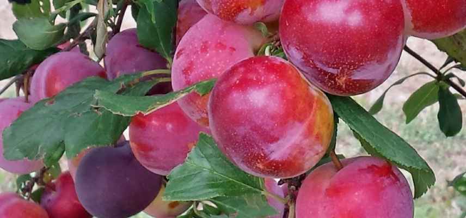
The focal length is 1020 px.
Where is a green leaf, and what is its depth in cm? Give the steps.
Position in the image: (68, 121)
Endpoints: (4, 149), (151, 86)
Apparent size = √((151 − 4)² + (149 − 86)²) = 160 px
Real size ≈ 6.7 cm
Depth = focal length × real size / apparent size = 1020 × 6.7 / 160 = 42.7 cm
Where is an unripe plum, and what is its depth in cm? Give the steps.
Position in the image: (269, 118)
Endpoints: (219, 78), (319, 158)
Apparent size = √((319 − 219)² + (158 − 78)²) = 128 px
Real size ≈ 4.2 cm
Depth = focal length × real size / apparent size = 1020 × 4.2 / 128 = 33.5 cm
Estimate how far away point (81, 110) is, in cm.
42.8
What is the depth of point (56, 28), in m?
0.470
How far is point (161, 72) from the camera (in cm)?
43.2
